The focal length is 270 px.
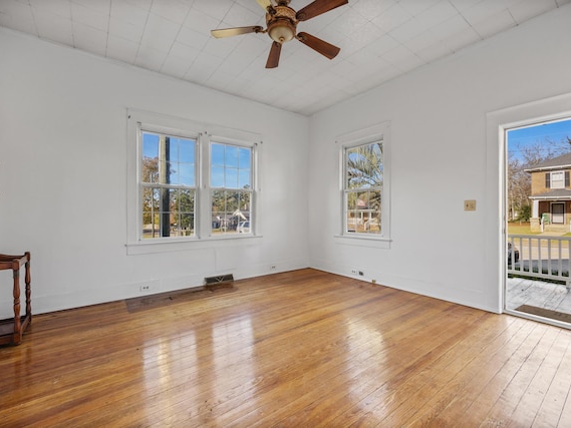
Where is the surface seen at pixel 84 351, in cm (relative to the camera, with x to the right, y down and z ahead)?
(-167, 114, 227)

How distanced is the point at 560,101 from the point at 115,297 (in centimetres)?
537

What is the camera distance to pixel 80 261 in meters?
3.30

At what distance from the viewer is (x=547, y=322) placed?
8.95 ft

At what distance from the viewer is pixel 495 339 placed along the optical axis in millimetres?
2427

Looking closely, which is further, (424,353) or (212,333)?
(212,333)

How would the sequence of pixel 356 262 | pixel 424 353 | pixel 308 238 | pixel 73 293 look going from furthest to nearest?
pixel 308 238
pixel 356 262
pixel 73 293
pixel 424 353

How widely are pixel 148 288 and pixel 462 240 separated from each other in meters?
4.13

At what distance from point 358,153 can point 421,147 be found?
1185 mm

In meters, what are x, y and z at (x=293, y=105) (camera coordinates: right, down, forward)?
(0.15, -2.00, 5.01)

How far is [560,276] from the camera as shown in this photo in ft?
12.5

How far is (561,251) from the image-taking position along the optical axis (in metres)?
3.88

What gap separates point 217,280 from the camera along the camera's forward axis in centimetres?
428

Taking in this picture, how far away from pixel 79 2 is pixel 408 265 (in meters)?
4.76

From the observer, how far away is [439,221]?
355 cm

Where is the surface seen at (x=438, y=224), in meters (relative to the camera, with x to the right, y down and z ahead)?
(2.01, 0.13, 3.56)

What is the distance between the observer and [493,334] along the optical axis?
8.28 feet

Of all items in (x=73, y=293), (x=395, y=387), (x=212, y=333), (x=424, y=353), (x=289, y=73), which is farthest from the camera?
(x=289, y=73)

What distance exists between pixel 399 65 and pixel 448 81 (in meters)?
0.64

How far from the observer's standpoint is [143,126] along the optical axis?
376 cm

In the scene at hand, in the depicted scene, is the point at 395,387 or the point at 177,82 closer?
the point at 395,387

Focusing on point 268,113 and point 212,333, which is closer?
point 212,333

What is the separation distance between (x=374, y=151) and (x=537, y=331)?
9.80ft
